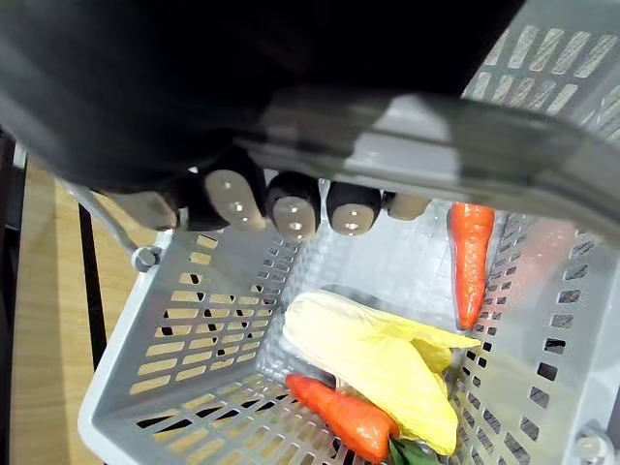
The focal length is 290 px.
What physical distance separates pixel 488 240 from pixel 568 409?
0.208 meters

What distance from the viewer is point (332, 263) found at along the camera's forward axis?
13.83 inches

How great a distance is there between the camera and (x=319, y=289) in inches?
12.83

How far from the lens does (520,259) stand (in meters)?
0.225

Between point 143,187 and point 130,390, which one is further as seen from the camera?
point 130,390

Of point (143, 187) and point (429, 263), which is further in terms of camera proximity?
point (429, 263)

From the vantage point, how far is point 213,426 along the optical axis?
0.217 meters

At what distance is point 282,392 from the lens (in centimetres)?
29.2

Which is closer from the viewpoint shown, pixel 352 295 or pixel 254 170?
pixel 254 170

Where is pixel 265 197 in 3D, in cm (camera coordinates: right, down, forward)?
(-1.0, -1.3, 8.4)

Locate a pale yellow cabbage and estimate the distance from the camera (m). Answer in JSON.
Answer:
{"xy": [378, 354], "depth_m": 0.271}

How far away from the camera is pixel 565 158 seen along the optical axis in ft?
0.162

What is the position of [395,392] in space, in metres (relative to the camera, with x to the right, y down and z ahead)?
(0.082, 0.131, 0.256)

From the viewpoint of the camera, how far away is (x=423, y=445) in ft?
0.796

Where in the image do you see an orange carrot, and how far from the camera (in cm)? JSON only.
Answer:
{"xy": [470, 263], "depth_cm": 28.7}

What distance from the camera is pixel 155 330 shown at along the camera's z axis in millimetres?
217

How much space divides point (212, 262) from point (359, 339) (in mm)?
156

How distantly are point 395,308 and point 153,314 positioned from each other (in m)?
0.242

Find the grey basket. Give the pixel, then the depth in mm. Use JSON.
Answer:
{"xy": [195, 330], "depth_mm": 251}
